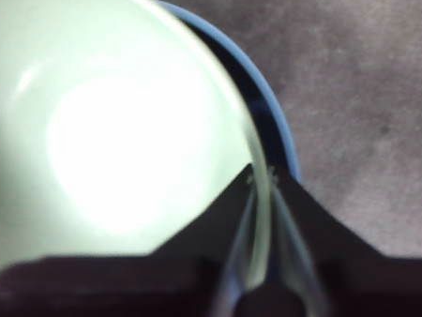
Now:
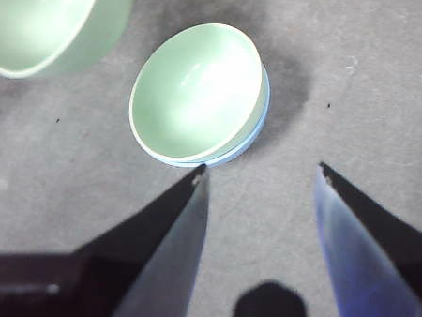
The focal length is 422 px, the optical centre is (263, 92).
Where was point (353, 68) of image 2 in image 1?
out of view
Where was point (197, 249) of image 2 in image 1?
on the gripper
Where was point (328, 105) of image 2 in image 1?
out of view
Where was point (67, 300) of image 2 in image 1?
on the gripper
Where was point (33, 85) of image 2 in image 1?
out of view
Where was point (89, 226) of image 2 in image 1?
out of view
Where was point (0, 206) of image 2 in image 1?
out of view
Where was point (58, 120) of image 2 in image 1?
out of view
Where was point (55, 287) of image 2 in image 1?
on the gripper
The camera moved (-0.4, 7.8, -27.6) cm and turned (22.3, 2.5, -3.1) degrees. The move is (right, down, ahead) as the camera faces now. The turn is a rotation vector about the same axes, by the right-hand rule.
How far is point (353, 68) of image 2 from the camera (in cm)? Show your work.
In image 1: out of view, so can't triangulate
Depth by eye ≈ 44.1 cm
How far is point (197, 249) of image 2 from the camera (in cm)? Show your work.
In image 1: it moves with the camera, so can't triangulate
Depth by eye ≈ 11.0 cm
